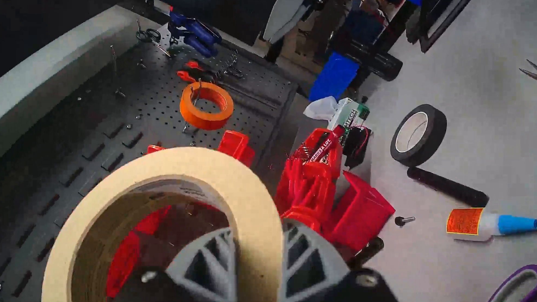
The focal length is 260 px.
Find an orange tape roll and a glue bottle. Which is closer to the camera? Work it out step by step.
Orange tape roll: at (209, 91), depth ≈ 61.9 cm
Glue bottle: at (470, 225), depth ≈ 25.1 cm
Compare the depths: 25.1 < 61.9
Answer: glue bottle
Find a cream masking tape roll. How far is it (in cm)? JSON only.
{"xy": [180, 174], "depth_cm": 13.2}
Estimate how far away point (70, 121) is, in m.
0.571
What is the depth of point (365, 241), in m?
0.442
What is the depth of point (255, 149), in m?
0.710
